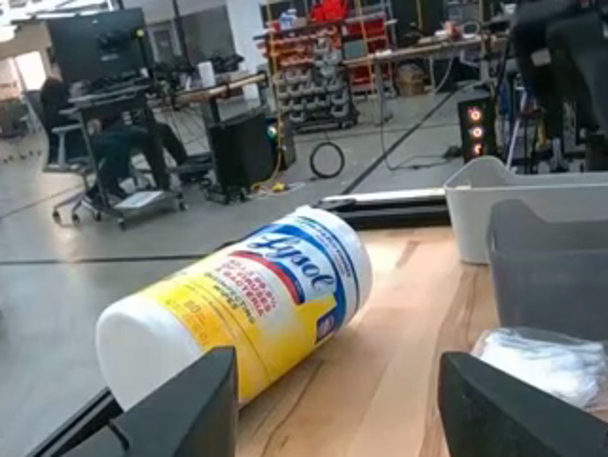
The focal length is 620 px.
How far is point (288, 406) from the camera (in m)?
0.467
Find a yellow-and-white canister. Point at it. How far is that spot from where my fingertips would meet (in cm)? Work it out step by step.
Where the fingertips would meet: pixel (340, 377), depth ≈ 11.0 cm
Yellow-and-white canister: pixel (239, 300), depth ≈ 42.9 cm
Forward = object depth − fingertip depth = 42.9 − 11.0 = 31.9 cm
Right of the fingertips ≈ -4.1 cm
Down from the fingertips ≈ 0.2 cm
Total distance = √(forward² + right² + down²) = √(31.9² + (-4.1)² + 0.2²) = 32.2 cm
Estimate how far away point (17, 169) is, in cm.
552.0
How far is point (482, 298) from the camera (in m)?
0.558
